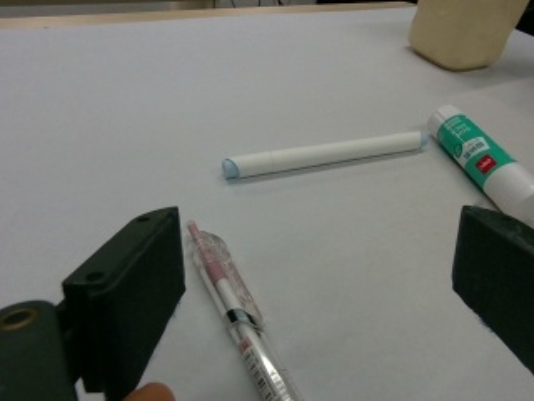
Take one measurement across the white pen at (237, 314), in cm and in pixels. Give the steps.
Real span ≈ 1.3 cm
Opposite edges: (227, 320), (255, 306)
Apparent span = √((255 − 227)² + (320 − 306)²) = 31 px
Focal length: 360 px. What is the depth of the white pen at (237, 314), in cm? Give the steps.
Distance = focal length × real span / apparent span = 360 × 1.3 / 31 = 15.1 cm
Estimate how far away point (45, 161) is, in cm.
20.4
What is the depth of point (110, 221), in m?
0.178
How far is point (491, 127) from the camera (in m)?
0.301
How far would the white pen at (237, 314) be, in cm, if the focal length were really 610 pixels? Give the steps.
Distance = focal length × real span / apparent span = 610 × 1.3 / 31 = 25.6 cm
